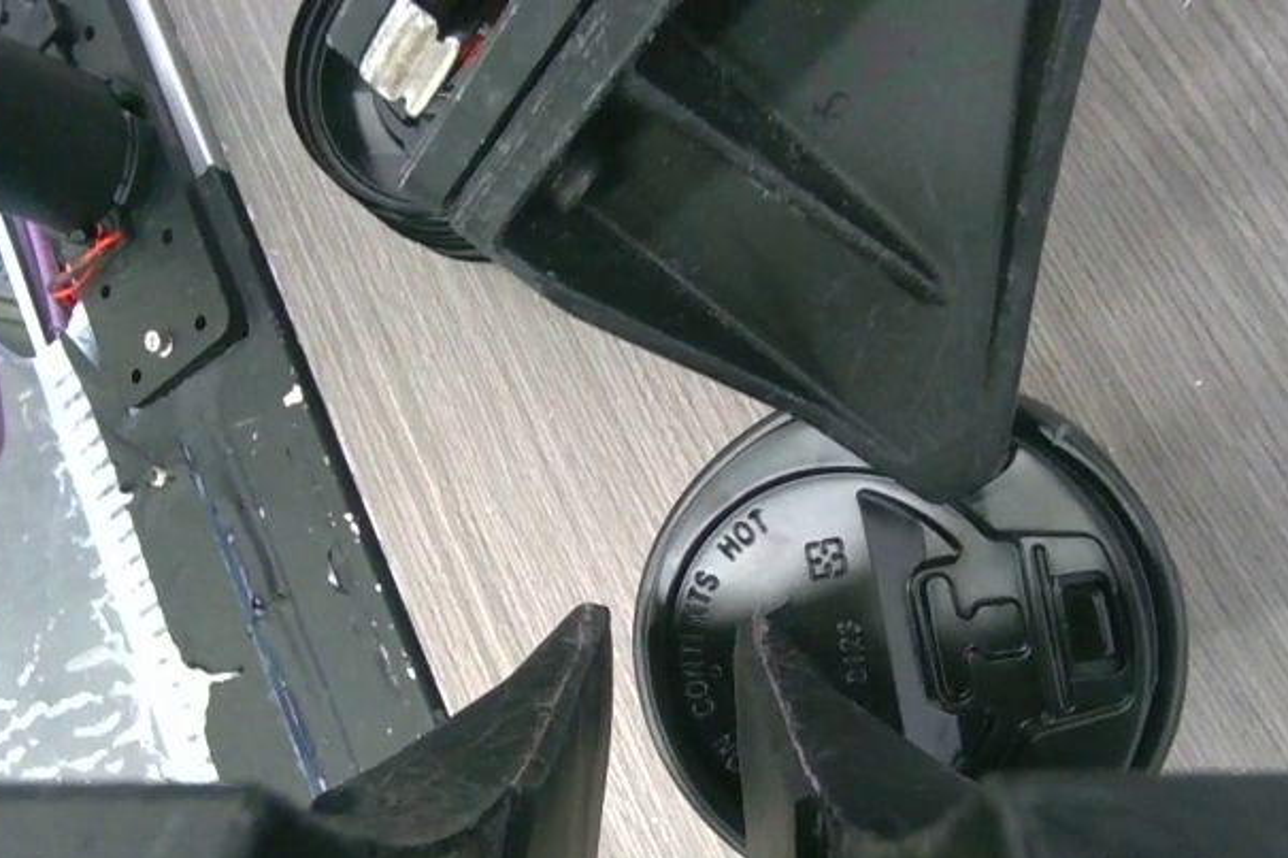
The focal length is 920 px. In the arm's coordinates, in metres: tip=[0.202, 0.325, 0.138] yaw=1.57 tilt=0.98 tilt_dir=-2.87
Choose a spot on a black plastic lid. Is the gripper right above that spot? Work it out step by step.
Black plastic lid: at (984, 612)
Where the gripper would land: (681, 632)
Error right in the image ≈ 0.048 m
Error up in the image ≈ 0.003 m
Image right, in the arm's axes = (cos(yaw), sin(yaw)) = (cos(1.57), sin(1.57)) = (0.001, 1.000)
Image up, in the arm's axes = (-sin(yaw), cos(yaw)) = (-1.000, 0.001)
Move = error right · image right + error up · image up = 0.048 · (0.001, 1.000) + 0.003 · (-1.000, 0.001) = (-0.003, 0.048) m
Target = tip + move = (0.202, 0.325) + (-0.003, 0.048) = (0.199, 0.373) m
Distance to move = √((-0.003)² + 0.048²) = 0.048 m
Lined up (within 0.02 m)? 0.048 ≥ 0.02, so no
